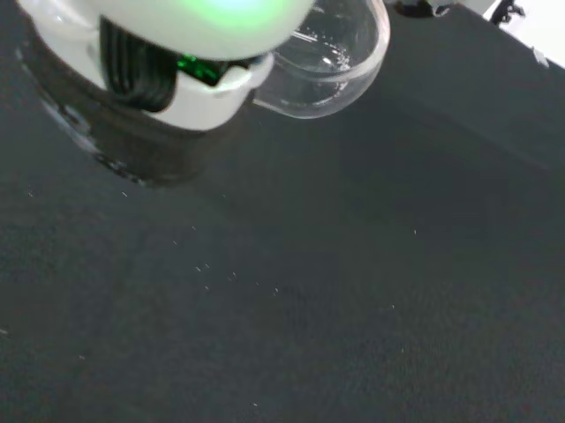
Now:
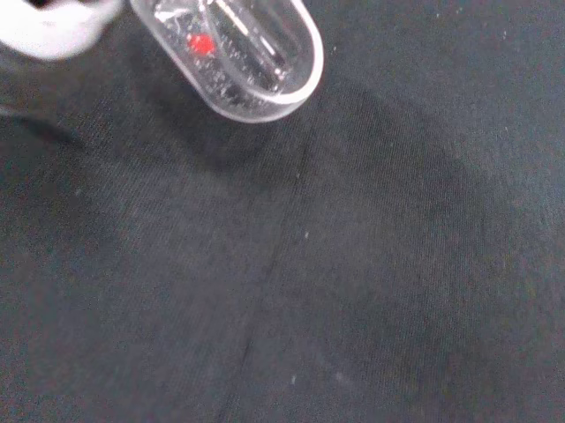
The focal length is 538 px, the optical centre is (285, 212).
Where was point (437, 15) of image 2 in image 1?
[204, 287]
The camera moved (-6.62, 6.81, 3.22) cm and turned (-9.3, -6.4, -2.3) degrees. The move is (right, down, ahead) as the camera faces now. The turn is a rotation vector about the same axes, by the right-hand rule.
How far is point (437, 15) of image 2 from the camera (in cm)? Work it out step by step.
Same point in image 1: (204, 287)
Lens distortion: small
Without the rotation = (204, 287) rotated by (9.3, 6.4, 2.3) degrees = (264, 197)
Shift in y = 197 - 15 = 182 px
Pixels from centre = 197 - 212 = -15 px
Depth = (focal length · move down - pixels from centre · move ahead) / shift = (538 · 6.81 - (-15) · 3.22) / 182 = (3663.78 - (-48.3)) / 182 = 3712.08 / 182 = 20.4 cm
